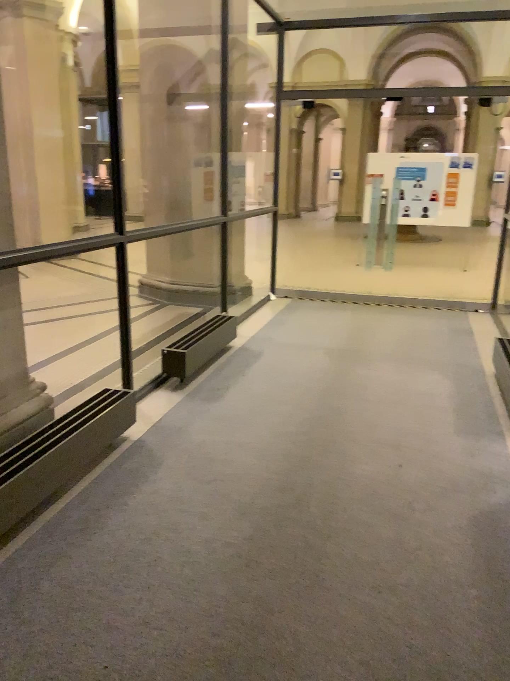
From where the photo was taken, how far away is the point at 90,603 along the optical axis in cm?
207

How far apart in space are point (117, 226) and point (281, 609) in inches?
93.7

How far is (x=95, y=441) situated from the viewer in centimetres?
306

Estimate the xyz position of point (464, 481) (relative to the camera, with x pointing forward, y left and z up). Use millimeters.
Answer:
(2945, -1102, -775)

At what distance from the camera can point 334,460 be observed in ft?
10.4

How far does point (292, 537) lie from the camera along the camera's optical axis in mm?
2477

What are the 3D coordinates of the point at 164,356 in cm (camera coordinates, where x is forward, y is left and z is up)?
(422, 67, -18)

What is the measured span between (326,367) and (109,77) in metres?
2.65

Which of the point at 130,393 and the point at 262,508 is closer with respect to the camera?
the point at 262,508

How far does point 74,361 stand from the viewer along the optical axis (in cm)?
469

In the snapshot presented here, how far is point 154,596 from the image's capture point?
6.95ft

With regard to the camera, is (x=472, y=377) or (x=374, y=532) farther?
(x=472, y=377)

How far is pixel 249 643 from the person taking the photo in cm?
191

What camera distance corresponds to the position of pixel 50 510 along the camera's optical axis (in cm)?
262

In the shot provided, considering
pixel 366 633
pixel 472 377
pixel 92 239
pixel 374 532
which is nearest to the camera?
pixel 366 633

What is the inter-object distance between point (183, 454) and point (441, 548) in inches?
57.2

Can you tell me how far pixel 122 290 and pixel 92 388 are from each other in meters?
0.89

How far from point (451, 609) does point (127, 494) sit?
1.54 m

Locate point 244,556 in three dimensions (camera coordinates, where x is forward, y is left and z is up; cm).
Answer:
(235, 4, -93)

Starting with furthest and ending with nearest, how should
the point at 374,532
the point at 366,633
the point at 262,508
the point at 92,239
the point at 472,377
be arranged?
the point at 472,377 → the point at 92,239 → the point at 262,508 → the point at 374,532 → the point at 366,633

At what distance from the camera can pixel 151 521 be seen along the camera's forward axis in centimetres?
258

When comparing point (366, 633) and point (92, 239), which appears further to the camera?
point (92, 239)

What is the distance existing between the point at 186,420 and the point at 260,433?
509 mm
